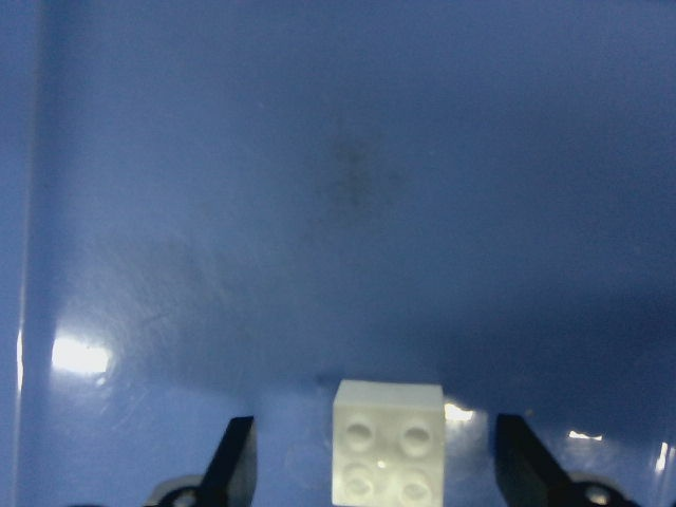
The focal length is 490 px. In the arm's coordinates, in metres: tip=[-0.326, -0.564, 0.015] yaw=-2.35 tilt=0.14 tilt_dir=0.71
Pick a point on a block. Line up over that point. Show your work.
Block: pixel (388, 425)
Where the gripper would land: (378, 430)
Error right in the picture: about 0.003 m
Error up in the picture: about 0.006 m
Picture right, in the arm's axes = (cos(yaw), sin(yaw)) = (cos(-2.35), sin(-2.35)) = (-0.703, -0.711)
Picture up, in the arm's axes = (-sin(yaw), cos(yaw)) = (0.711, -0.703)
Move = error right * picture right + error up * picture up = 0.003 * (-0.703, -0.711) + 0.006 * (0.711, -0.703) = (0.002, -0.006) m
Goal = tip + move = (-0.326, -0.564) + (0.002, -0.006) = (-0.324, -0.570) m
Length of the move = sqrt(0.002^2 + (-0.006)^2) = 0.006 m
Lined up before moving (within 0.02 m)? 0.006 < 0.02, so yes
